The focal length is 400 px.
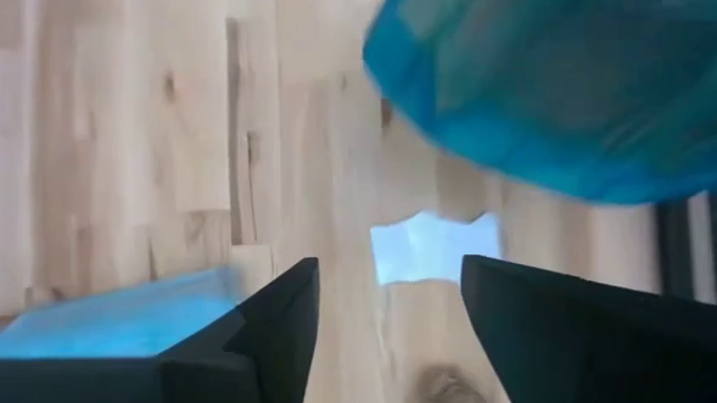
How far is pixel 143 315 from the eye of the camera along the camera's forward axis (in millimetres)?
318

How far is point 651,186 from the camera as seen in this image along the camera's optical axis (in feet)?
0.65

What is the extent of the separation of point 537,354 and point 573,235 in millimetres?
299

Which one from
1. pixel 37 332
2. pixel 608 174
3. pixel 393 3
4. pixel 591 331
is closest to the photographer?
pixel 591 331

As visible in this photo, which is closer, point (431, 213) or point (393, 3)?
point (393, 3)

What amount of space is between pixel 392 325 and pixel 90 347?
25.0cm

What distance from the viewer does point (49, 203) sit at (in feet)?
1.09

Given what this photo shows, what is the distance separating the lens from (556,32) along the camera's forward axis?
0.463 ft

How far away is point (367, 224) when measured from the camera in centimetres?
33.3

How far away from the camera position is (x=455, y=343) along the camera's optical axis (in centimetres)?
32.7

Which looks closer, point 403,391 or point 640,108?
point 640,108

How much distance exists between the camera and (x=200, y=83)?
1.114 ft

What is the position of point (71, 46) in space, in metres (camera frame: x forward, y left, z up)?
(0.340, 0.253, 0.136)

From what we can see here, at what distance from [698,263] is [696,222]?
0.110 ft

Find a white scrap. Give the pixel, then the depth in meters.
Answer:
(435, 246), 0.332 meters

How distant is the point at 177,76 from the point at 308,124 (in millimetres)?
123

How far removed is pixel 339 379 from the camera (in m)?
0.32

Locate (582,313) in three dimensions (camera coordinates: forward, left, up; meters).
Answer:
(0.064, -0.036, -0.018)
